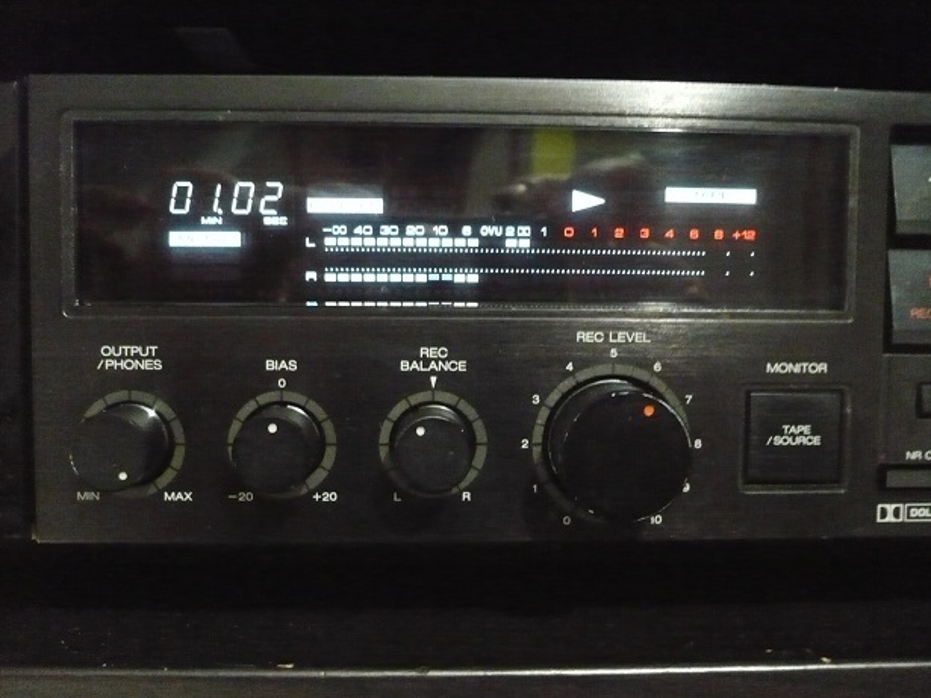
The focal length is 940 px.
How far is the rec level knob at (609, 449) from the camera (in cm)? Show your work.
Endpoints: (544, 449), (691, 449)
Physical size: about 3.1 cm
Size in pixels = 691 - 544 = 147 px
Depth = focal length * physical size / size in pixels = 940 * 3.1 / 147 = 19.8 cm
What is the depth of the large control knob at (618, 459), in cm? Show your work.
Endpoints: (544, 449), (691, 449)
Physical size: about 3.1 cm
Size in pixels = 691 - 544 = 147 px
Depth = focal length * physical size / size in pixels = 940 * 3.1 / 147 = 19.8 cm
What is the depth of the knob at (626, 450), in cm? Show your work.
Endpoints: (543, 450), (691, 450)
Physical size: about 3.2 cm
Size in pixels = 691 - 543 = 148 px
Depth = focal length * physical size / size in pixels = 940 * 3.2 / 148 = 20.3 cm
